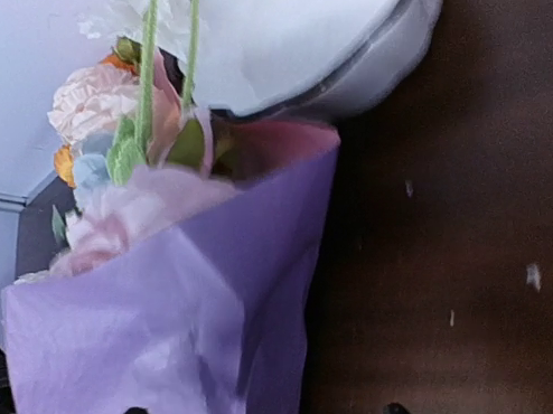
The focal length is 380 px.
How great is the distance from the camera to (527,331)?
0.328 ft

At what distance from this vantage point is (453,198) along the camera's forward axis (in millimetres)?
126

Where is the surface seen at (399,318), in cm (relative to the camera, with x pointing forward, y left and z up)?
(13.2, -4.6, -4.1)

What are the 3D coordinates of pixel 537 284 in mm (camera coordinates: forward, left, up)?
(101, -85, -24)

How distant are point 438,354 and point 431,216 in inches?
1.95

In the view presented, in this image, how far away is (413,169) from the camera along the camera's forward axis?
13.9cm

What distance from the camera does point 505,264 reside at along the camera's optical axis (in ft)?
0.360

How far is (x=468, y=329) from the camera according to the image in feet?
0.374

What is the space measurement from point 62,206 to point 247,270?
0.415 m

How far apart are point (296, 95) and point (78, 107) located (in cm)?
15.3

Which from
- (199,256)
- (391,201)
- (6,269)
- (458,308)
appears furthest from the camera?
(6,269)

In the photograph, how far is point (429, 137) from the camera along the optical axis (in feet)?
0.447

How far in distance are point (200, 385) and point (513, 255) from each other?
107 millimetres

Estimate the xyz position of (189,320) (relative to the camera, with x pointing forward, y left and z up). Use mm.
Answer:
(97, 23, -30)

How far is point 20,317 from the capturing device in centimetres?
12.3

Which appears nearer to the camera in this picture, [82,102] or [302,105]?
[302,105]

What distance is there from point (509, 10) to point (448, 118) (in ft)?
0.181

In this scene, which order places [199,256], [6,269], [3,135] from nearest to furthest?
[199,256] < [3,135] < [6,269]

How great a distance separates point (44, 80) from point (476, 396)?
1.359 feet

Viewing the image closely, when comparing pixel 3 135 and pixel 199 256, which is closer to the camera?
pixel 199 256

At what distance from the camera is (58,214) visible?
430 millimetres

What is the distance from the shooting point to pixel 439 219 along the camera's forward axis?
0.129 metres
